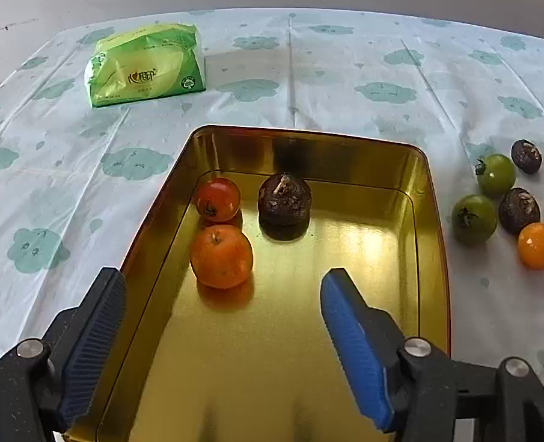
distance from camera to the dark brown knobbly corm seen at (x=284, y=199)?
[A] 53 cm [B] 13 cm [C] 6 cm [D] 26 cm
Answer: D
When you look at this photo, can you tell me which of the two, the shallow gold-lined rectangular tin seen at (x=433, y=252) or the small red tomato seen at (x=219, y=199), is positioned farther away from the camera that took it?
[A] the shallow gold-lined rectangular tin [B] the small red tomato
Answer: B
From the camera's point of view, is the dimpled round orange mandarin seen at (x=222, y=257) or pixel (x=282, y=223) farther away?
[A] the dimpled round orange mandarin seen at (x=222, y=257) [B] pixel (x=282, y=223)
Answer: B
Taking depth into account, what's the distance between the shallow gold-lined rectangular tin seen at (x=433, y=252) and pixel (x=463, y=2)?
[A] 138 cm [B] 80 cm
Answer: B
